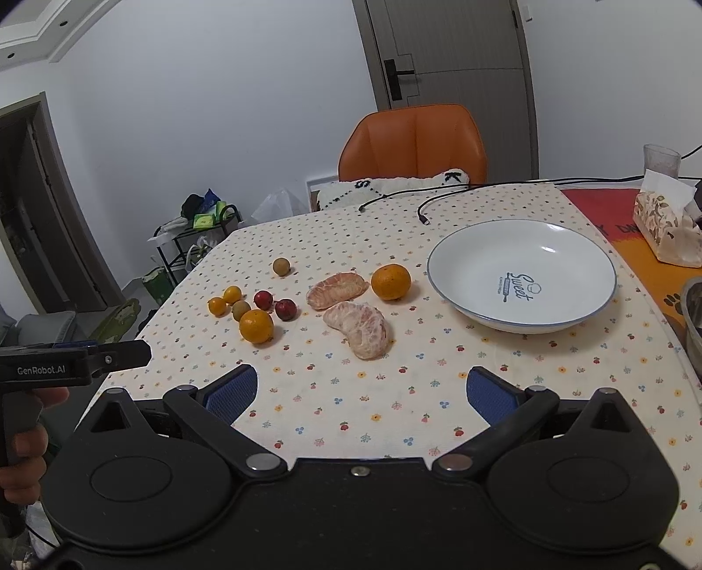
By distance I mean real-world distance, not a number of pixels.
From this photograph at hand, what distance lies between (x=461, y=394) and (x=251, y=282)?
35.7 cm

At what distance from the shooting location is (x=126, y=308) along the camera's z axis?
7.307 ft

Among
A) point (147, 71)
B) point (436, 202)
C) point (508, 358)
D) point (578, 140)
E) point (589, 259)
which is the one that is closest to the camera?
point (508, 358)

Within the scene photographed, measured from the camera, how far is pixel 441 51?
1.354m

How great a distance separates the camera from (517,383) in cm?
24.0

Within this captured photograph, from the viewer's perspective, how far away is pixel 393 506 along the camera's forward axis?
46mm

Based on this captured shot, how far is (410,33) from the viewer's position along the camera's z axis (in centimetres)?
131.4

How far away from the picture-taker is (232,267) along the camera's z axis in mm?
547

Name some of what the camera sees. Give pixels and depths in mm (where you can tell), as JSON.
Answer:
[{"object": "glass", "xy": [660, 162]}, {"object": "big orange", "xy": [256, 326], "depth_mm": 342}, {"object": "tissue box", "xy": [667, 228]}, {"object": "empty white bowl", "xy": [522, 274], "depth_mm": 346}]

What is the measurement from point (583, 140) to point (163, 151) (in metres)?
2.422

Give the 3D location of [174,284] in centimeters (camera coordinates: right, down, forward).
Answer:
(-133.5, -3.8, 208.9)

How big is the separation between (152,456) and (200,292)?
0.500 metres

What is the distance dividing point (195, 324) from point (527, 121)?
188.2 cm

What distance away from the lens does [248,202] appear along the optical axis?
197.3 cm

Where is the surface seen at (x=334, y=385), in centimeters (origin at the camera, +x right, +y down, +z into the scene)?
(-2.3, 8.6, 28.5)

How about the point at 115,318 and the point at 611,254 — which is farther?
the point at 115,318

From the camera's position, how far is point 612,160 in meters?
0.872

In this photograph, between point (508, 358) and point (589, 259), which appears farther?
point (589, 259)
